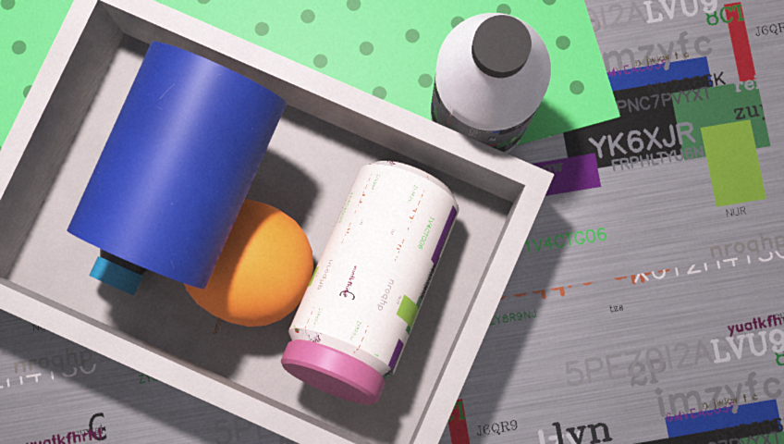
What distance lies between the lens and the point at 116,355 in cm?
70.3

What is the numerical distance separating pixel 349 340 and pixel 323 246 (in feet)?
0.354

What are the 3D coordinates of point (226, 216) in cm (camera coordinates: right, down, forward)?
(-8.8, -0.3, 66.0)

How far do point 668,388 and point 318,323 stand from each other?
235 mm

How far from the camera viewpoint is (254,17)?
0.805 meters

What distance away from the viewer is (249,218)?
713 mm

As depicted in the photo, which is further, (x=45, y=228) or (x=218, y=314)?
(x=45, y=228)

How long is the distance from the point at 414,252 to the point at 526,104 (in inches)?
4.33

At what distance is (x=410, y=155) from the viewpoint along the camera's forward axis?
78.4 centimetres

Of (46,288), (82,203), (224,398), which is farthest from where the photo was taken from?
(46,288)

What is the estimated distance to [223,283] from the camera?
70.5cm

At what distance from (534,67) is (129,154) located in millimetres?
219

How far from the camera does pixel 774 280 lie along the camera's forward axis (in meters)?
0.786

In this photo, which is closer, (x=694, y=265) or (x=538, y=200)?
(x=538, y=200)

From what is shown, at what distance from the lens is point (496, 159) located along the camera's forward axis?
0.717 m

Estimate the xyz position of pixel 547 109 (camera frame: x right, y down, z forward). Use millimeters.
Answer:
(101, -73, 798)

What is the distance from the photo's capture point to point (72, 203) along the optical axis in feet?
2.581
